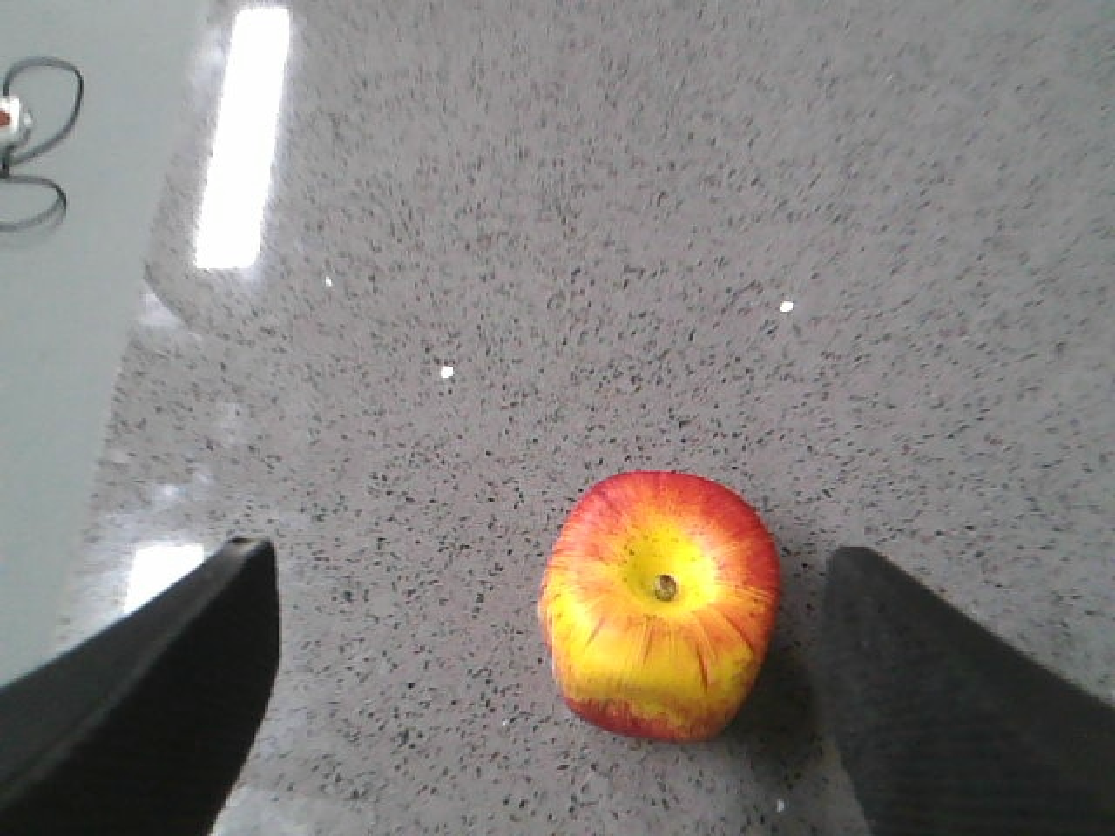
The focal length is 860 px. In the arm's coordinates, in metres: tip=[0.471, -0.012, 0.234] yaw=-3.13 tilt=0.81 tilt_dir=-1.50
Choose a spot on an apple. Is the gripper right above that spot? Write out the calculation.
Apple: at (659, 582)
Where the gripper would land: (572, 693)
Gap right in the image: about 0.023 m
Gap up in the image: about 0.027 m
Image right, in the arm's axes = (cos(yaw), sin(yaw)) = (cos(-3.13), sin(-3.13)) = (-1.000, -0.012)
Image up, in the arm's axes = (-sin(yaw), cos(yaw)) = (0.012, -1.000)
Move = gap right * image right + gap up * image up = 0.023 * (-1.000, -0.012) + 0.027 * (0.012, -1.000) = (-0.023, -0.027) m
Target = tip + move = (0.471, -0.012) + (-0.023, -0.027) = (0.448, -0.039) m
Distance to move = sqrt((-0.023)^2 + (-0.027)^2) = 0.035 m
Lined up (within 0.02 m)? 0.035 >= 0.02, so no
